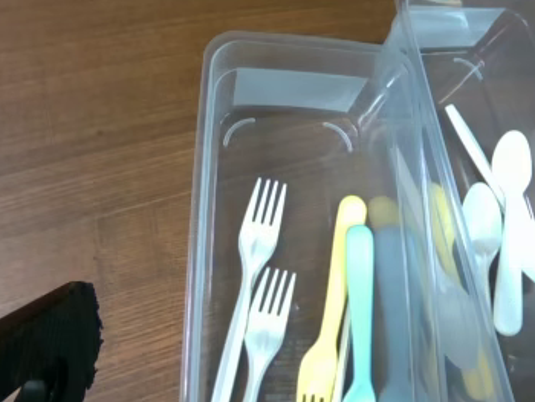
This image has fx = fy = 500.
Horizontally speaking, is the white fork at (x=262, y=220) right of the tool tip?
A) Yes
B) No
B) No
Is the pale handle at (x=353, y=208) positioned to the left or right of the gripper in this frame?
A) right
B) left
A) right
Say whether the arm needs to shift left or right to align with the pale blue utensil at (x=359, y=252).
A) right
B) left
A) right
remaining TCP advance to the white fork at (x=262, y=220)?
A) 59 millimetres
B) 115 millimetres
C) 30 millimetres
D) 224 millimetres
D) 224 millimetres
